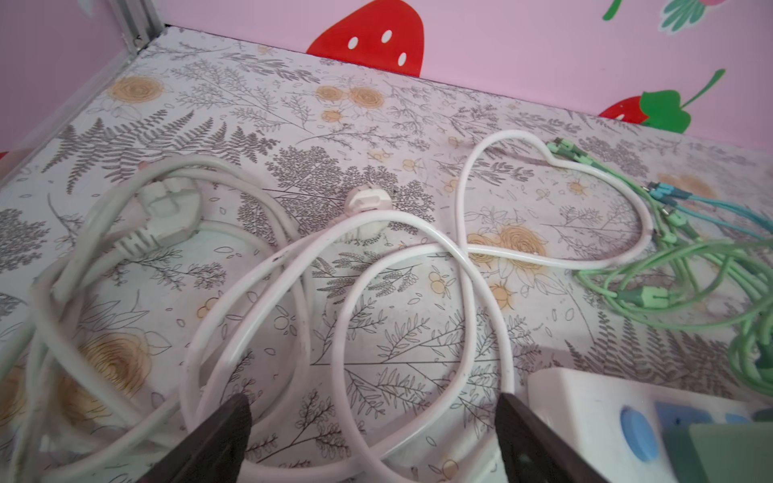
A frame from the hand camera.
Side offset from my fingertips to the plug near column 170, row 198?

left 12.9 cm

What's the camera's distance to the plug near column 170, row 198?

around 16.8 cm

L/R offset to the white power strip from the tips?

right 10.0 cm

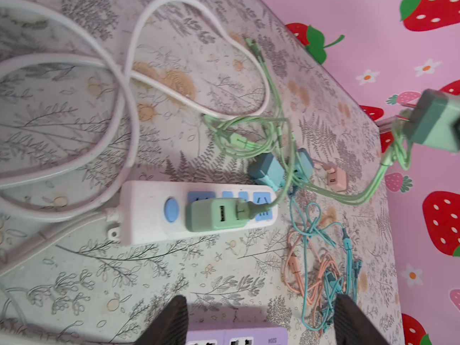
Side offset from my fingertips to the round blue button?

left 8.4 cm

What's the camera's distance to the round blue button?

around 21.8 cm

